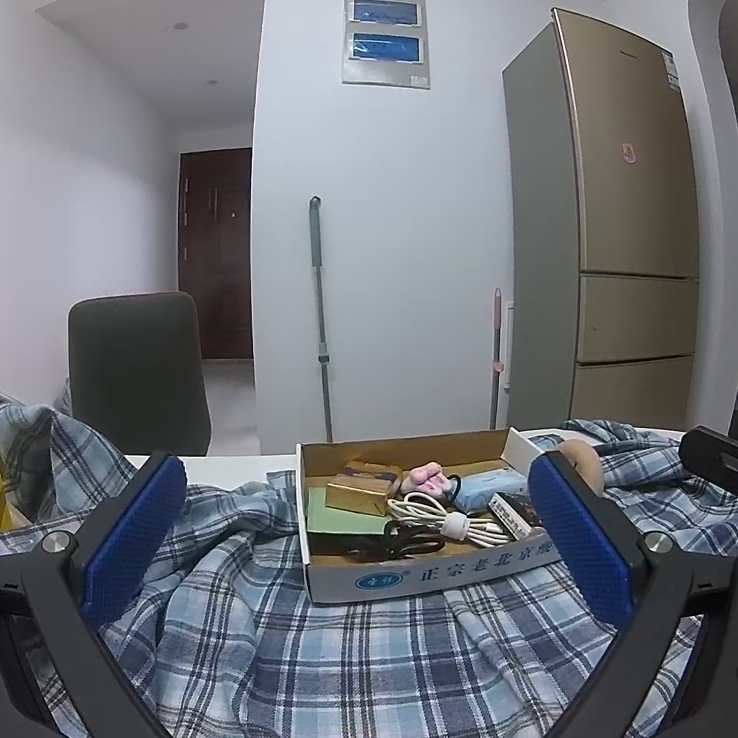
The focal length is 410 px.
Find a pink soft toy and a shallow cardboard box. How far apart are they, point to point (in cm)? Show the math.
Pink soft toy: at (424, 479), depth ≈ 36.7 cm
Shallow cardboard box: at (334, 578), depth ≈ 23.4 cm
Offset across the image ≈ 8.1 cm
Depth offset = 36.7 - 23.4 = 13.3 cm
Straight-line distance = √(offset across the image² + depth offset²) = √(8.1² + 13.3²) = 15.6 cm
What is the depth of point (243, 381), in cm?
356.0
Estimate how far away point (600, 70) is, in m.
0.877
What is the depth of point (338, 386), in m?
1.486
